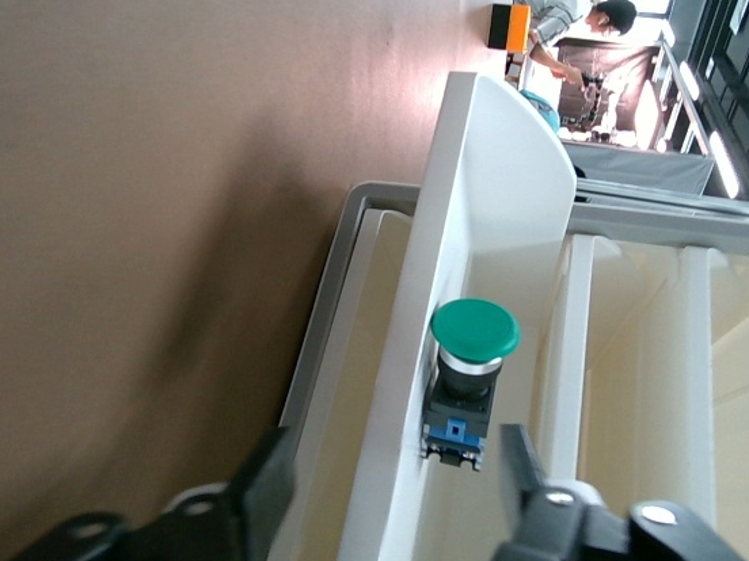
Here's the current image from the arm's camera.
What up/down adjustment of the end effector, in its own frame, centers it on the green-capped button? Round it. Relative to where the jaws point in the wrist view, the green-capped button is 3 centimeters up.
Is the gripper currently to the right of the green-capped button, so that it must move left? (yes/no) no
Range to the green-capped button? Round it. From the look of it, the green-capped button is 18 centimeters from the camera.
